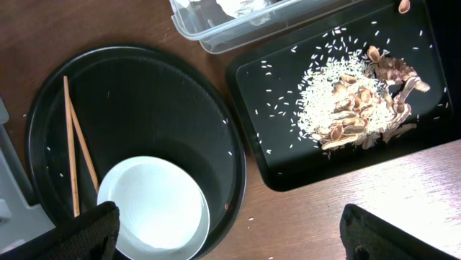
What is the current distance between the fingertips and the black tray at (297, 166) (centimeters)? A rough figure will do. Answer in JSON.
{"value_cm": 26}

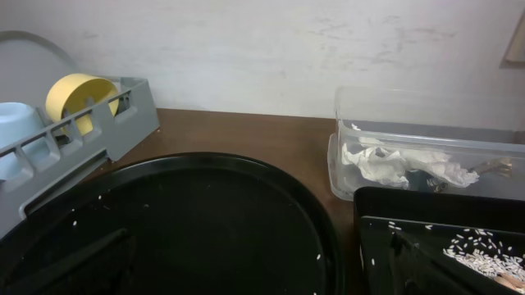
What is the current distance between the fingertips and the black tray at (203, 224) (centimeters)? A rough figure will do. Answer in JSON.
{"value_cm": 24}

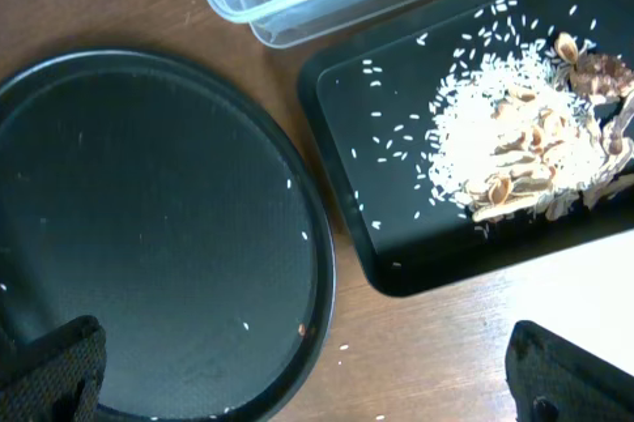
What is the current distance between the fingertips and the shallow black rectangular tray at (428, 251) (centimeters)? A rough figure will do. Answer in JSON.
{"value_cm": 26}

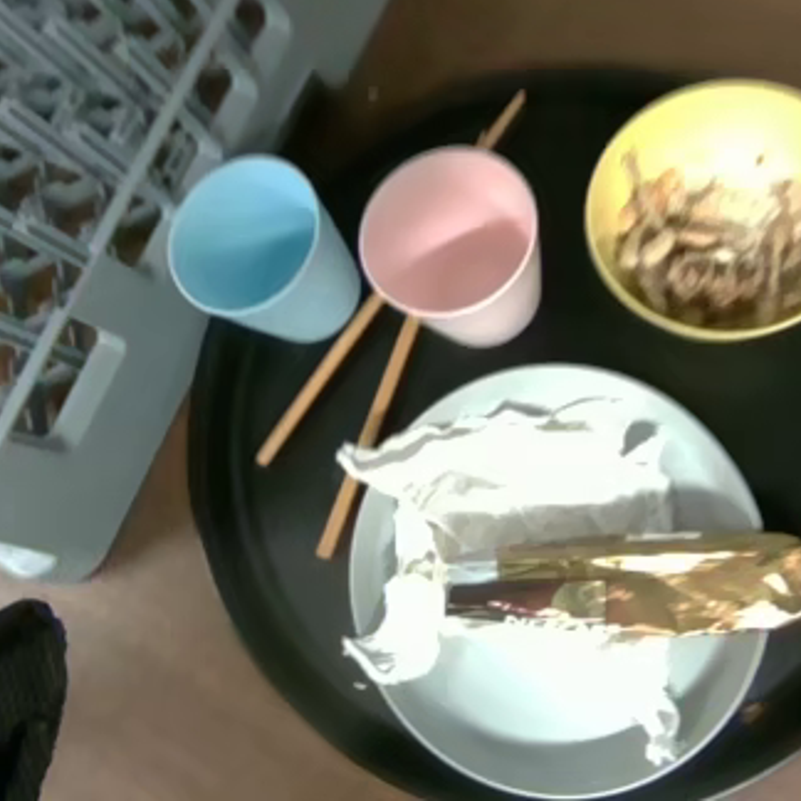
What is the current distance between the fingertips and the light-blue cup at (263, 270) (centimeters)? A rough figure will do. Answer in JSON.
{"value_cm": 34}

